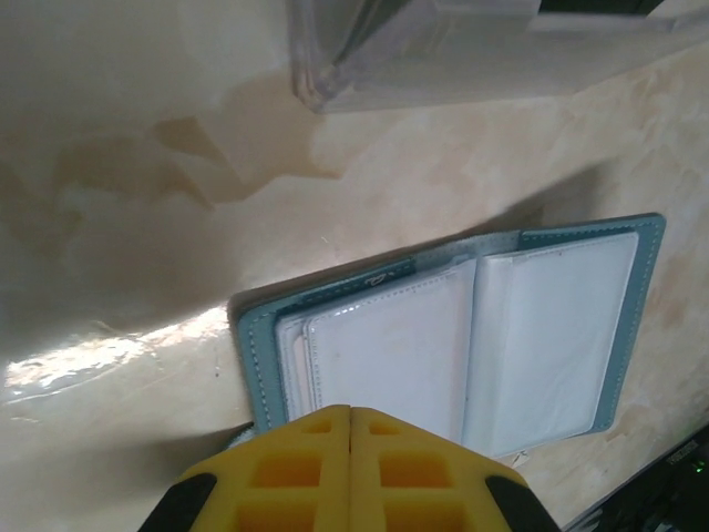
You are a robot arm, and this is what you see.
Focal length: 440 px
Operator: From this vantage point, how far off is the spot at 72,362 (mm)? Answer in a sentence.
Robot: In this image, the depth of the spot at 72,362 is roughly 99mm.
Operator: From this vantage point, how far off is the spot at 654,110 (mm)? Answer in a sentence.
Robot: In this image, the depth of the spot at 654,110 is roughly 175mm.
Operator: From this vantage point, how far off is the spot at 247,423 (mm)? Answer in a sentence.
Robot: In this image, the depth of the spot at 247,423 is roughly 131mm.
Operator: From this vantage point, how far off is the spot at 237,31 (mm)? Answer in a sentence.
Robot: In this image, the depth of the spot at 237,31 is roughly 92mm.
Operator: From this vantage point, how far off is the spot at 379,294 (mm)? Answer in a sentence.
Robot: In this image, the depth of the spot at 379,294 is roughly 127mm.
Operator: From this vantage point, how far off is the spot at 112,317 (mm)? Answer in a sentence.
Robot: In this image, the depth of the spot at 112,317 is roughly 100mm.
Operator: What is the true 3D distance from the spot at 654,110 to the spot at 237,31 (mm)? Answer in a sentence.
Robot: The actual distance between the spot at 654,110 and the spot at 237,31 is close to 171mm.
Operator: How far into the scene is the spot at 18,60, counting from the camera (mm)? Answer in a sentence.
Robot: The photo places the spot at 18,60 at a depth of 76mm.
